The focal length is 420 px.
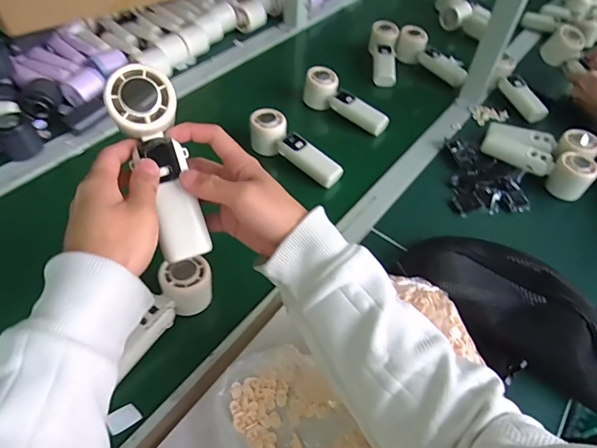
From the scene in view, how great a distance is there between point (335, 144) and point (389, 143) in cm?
10.5

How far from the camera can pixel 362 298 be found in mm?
354

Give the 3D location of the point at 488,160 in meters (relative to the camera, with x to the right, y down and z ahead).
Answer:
(0.314, -0.105, 0.696)

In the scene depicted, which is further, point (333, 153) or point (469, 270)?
point (333, 153)

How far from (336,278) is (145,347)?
233 millimetres

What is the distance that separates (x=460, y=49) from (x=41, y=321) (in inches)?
43.01

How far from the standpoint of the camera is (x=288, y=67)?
96.3 cm

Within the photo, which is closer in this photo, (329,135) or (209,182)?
(209,182)

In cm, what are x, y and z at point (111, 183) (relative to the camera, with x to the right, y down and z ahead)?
(-14.2, -3.1, 32.0)

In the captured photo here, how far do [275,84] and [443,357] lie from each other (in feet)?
2.38

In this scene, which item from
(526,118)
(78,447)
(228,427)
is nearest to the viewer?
(78,447)

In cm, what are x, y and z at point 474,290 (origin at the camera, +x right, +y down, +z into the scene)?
(21.3, 8.0, 51.1)

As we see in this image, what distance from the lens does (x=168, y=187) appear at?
36.4cm

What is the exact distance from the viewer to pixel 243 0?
939 mm

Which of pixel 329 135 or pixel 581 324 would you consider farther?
pixel 329 135

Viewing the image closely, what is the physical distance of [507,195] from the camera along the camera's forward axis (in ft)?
2.13

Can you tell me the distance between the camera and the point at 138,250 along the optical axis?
300 mm

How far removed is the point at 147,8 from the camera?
2.978 ft

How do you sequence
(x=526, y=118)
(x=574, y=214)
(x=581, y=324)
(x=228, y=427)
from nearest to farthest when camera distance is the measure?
(x=228, y=427)
(x=581, y=324)
(x=574, y=214)
(x=526, y=118)

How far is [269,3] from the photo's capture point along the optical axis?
38.05 inches

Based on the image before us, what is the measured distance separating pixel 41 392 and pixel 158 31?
78.1 cm

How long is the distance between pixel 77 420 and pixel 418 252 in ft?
1.44

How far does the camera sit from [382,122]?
732 millimetres
